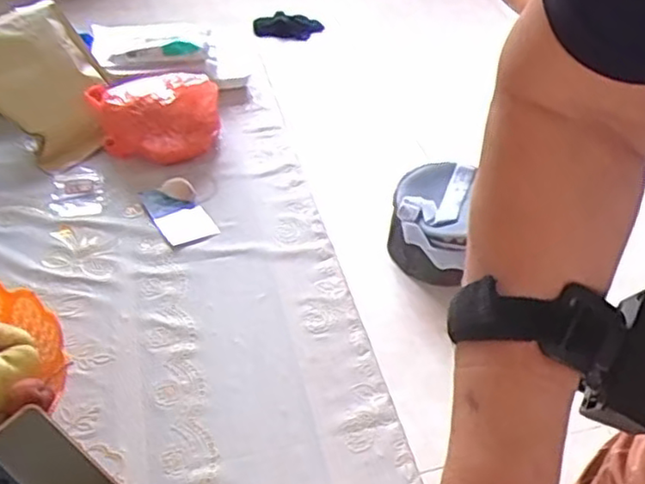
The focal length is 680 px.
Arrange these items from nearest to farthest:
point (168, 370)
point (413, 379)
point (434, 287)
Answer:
point (168, 370) < point (413, 379) < point (434, 287)

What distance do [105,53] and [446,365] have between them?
773 millimetres

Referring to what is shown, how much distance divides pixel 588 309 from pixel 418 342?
0.97m

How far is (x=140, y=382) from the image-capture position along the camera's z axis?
0.55 m

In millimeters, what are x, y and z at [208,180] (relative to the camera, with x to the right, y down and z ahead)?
(-124, -67, 746)

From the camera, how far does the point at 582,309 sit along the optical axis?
31.3cm

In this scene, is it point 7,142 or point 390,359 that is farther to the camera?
point 390,359

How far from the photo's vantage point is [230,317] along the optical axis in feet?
1.98

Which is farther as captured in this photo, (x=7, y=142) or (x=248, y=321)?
(x=7, y=142)

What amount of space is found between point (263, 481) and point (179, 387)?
4.25 inches

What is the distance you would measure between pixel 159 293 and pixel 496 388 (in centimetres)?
39.0

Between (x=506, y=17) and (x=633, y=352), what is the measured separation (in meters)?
2.43

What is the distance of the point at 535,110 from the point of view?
31.2cm

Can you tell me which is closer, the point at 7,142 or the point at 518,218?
the point at 518,218

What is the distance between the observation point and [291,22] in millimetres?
2290

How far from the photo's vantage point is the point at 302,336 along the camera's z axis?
58.8 cm

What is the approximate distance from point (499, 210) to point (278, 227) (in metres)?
0.40

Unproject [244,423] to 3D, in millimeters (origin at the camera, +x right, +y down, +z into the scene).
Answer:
(-60, 140, 523)

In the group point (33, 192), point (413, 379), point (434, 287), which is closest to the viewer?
point (33, 192)

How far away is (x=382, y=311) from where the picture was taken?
4.305ft

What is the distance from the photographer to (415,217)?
4.329 ft

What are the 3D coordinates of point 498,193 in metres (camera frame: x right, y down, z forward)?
(0.084, -0.023, 0.322)

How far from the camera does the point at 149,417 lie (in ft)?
1.73
